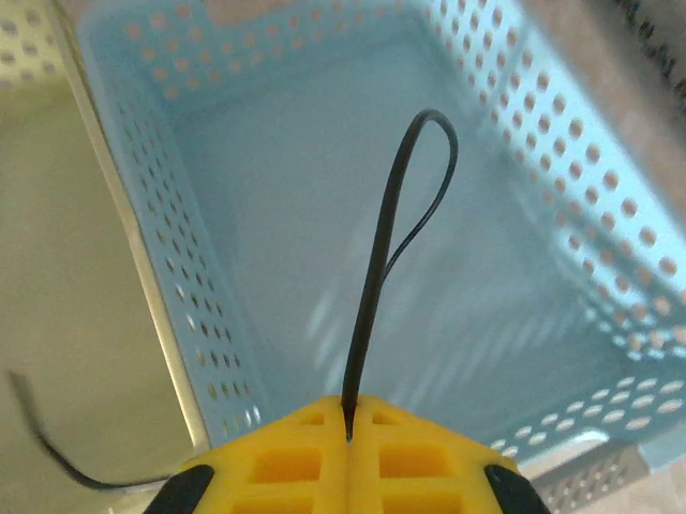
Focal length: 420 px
Query: Between the blue basket located at [557, 161] and the spot at [397, 368], how far is it?
Result: ~14.0 centimetres
Query: Depth reading at the blue basket located at [557, 161]?
Result: ~21.9 centimetres
Query: which one is more distant the spot at [397, 368] or the spot at [644, 222]
Result: The spot at [397, 368]
Query: Distance from the spot at [615, 450] to the spot at [140, 498]?
Result: ~22.6 centimetres
Query: Can you tell me whether the spot at [615, 450] or the spot at [647, 57] is closer to the camera?
Result: The spot at [615, 450]
Query: what depth is the spot at [69, 57] at
Result: ~20.3 centimetres
Query: From this vantage point, how far off is the spot at [16, 87]?
Result: ~27.6 centimetres
Query: The spot at [644, 222] from the spot at [647, 57], distance?
Result: ~24.7 centimetres
